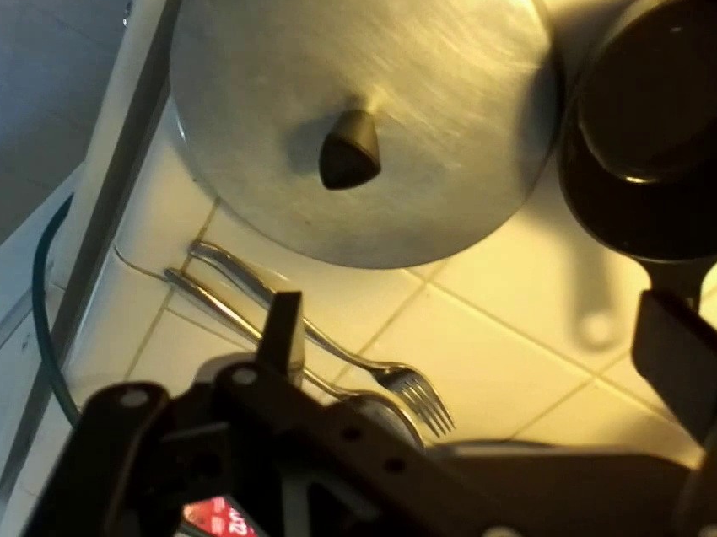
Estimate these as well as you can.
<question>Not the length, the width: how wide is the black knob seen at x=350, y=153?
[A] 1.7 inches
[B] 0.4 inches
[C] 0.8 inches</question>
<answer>[C] 0.8 inches</answer>
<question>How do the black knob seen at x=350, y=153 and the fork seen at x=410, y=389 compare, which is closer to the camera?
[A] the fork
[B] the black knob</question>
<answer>[B] the black knob</answer>
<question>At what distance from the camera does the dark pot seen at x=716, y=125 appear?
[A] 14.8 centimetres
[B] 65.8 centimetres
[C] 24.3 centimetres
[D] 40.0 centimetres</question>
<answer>[C] 24.3 centimetres</answer>
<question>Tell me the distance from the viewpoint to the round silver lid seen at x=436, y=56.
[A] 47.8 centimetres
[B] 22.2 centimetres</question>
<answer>[B] 22.2 centimetres</answer>
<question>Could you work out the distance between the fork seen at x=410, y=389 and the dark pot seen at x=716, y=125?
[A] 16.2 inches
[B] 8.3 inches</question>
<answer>[B] 8.3 inches</answer>
